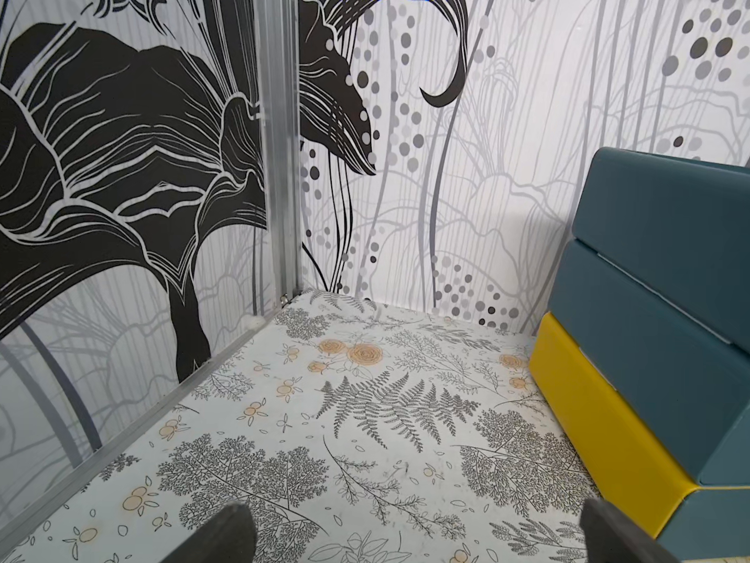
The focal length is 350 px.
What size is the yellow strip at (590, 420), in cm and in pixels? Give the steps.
Actual size ~ 18.7 cm
Endpoints: (533, 353), (671, 515)
Size in the image = sqrt((671 - 533)**2 + (515 - 353)**2) = 213 px
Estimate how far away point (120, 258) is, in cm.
28.9
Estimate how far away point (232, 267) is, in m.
0.415
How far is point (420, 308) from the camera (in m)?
0.535
